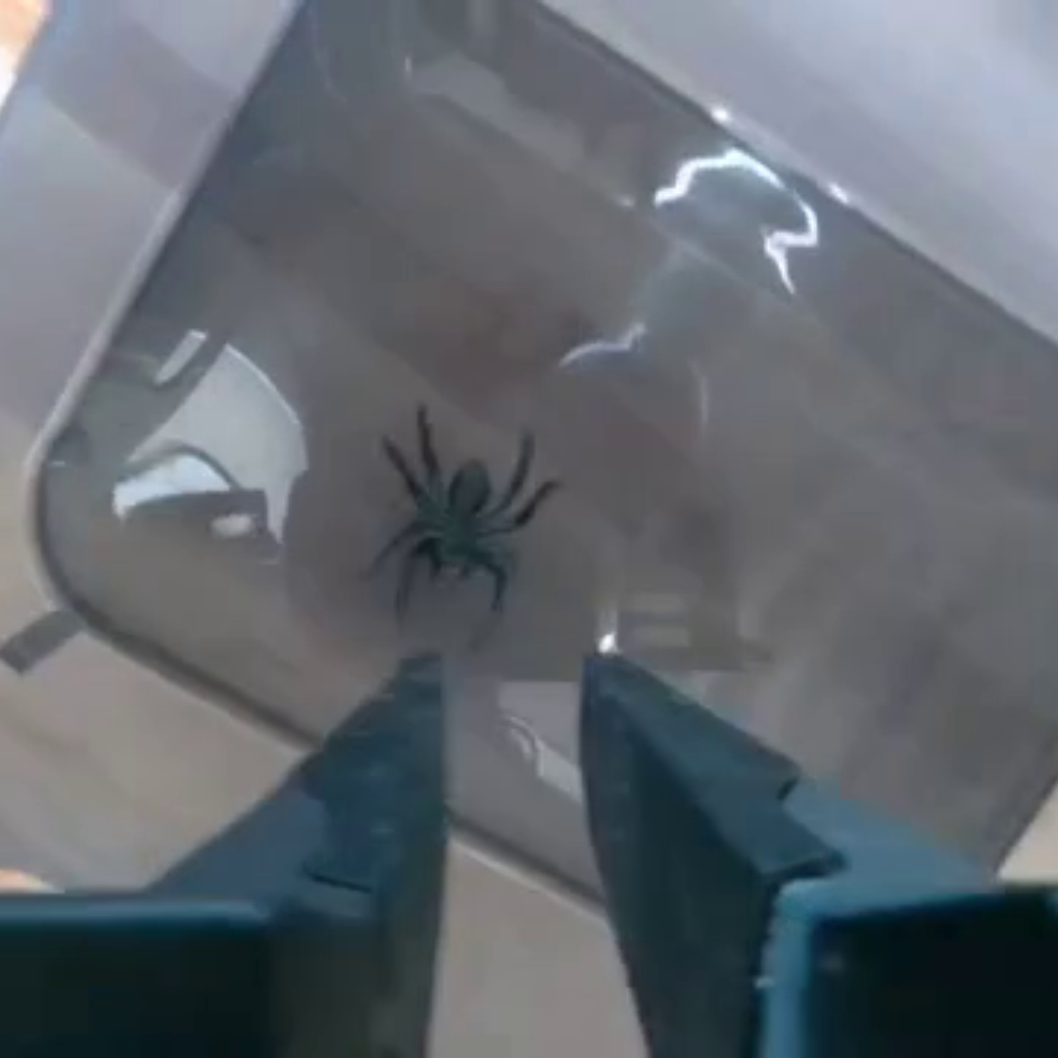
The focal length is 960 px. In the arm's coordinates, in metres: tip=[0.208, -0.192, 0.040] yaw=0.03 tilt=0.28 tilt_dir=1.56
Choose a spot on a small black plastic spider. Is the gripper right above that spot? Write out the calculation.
Small black plastic spider: at (454, 539)
Going straight down, the gripper lands at: (493, 619)
Gap right in the image: about -0.007 m
Gap up in the image: about 0.013 m
Image right, in the arm's axes = (cos(yaw), sin(yaw)) = (cos(0.03), sin(0.03)) = (1.000, 0.030)
Image up, in the arm's axes = (-sin(yaw), cos(yaw)) = (-0.030, 1.000)
Move = gap right * image right + gap up * image up = -0.007 * (1.000, 0.030) + 0.013 * (-0.030, 1.000) = (-0.007, 0.013) m
Goal = tip + move = (0.208, -0.192) + (-0.007, 0.013) = (0.201, -0.179) m
Length of the move = sqrt((-0.007)^2 + 0.013^2) = 0.015 m
Lined up (within 0.02 m)? 0.015 < 0.02, so yes
